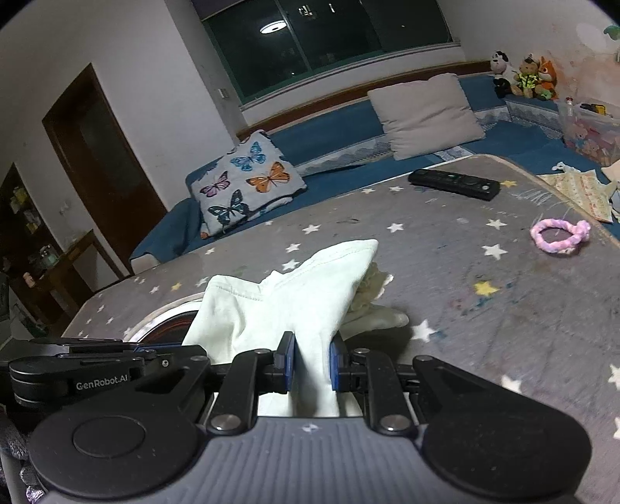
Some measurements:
larger camera distance pixel [544, 382] or pixel [155, 126] ... Pixel [155, 126]
pixel [401, 73] distance from lens ... 1.9 m
closer one (pixel [295, 34], pixel [107, 217]) ... Pixel [295, 34]
